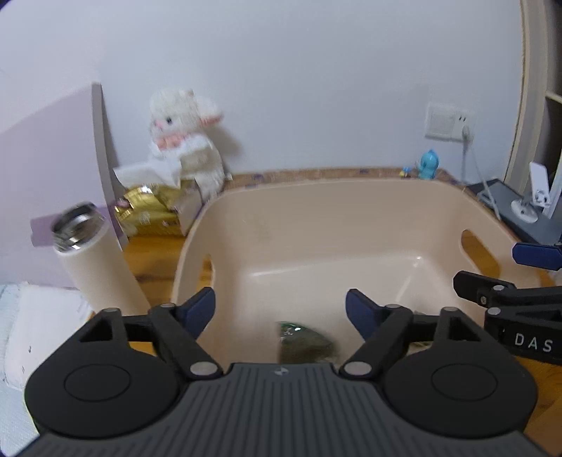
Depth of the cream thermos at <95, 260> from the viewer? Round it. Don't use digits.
Eighteen centimetres

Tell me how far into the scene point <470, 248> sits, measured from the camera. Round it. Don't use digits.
Thirty-three centimetres

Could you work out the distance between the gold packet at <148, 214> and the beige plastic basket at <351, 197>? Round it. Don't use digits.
Thirty centimetres

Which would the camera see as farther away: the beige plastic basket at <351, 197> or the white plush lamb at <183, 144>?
The white plush lamb

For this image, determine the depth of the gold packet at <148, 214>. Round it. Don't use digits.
Thirty-eight centimetres

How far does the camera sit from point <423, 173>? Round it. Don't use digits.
Fifty-three centimetres

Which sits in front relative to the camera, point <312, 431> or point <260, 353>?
Point <312, 431>

